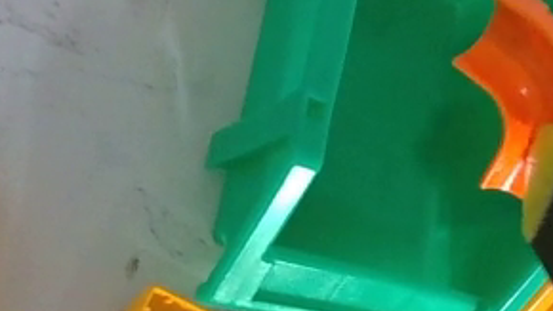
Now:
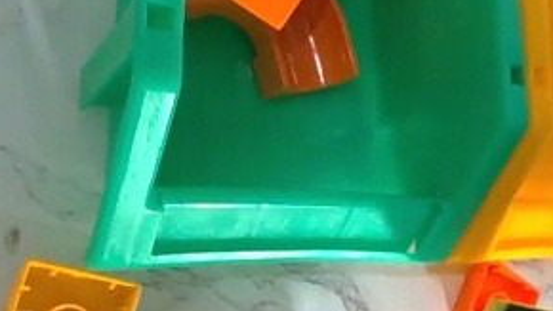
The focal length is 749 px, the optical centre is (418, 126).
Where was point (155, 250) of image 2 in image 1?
[255, 297]
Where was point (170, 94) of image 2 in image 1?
[311, 172]
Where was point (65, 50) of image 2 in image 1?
[201, 117]
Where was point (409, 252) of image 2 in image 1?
out of view
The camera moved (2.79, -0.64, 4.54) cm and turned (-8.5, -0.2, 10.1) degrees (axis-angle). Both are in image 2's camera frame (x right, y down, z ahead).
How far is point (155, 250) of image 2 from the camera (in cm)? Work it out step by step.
In image 1: (255, 297)
Lens distortion: small
With the camera's turn undone = (255, 297) rotated by (8.5, 0.2, -10.1) degrees = (284, 208)
Disparity in x = 284 - 155 = 129 px
Pixels from centre = 284 - 418 = -134 px
Depth = (focal length * move right - pixels from centre * move ahead) / disparity = (749 * 2.79 - (-134) * 4.54) / 129 = (2089.71 - (-608.36)) / 129 = 2698.07 / 129 = 20.9 cm
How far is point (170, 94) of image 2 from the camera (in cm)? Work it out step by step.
In image 1: (311, 172)
Lens distortion: small
With the camera's turn undone = (311, 172) rotated by (8.5, 0.2, -10.1) degrees = (314, 79)
Disparity in x = 314 - 170 = 144 px
Pixels from centre = 314 - 418 = -104 px
Depth = (focal length * move right - pixels from centre * move ahead) / disparity = (749 * 2.79 - (-104) * 4.54) / 144 = (2089.71 - (-472.16)) / 144 = 2561.87 / 144 = 17.8 cm
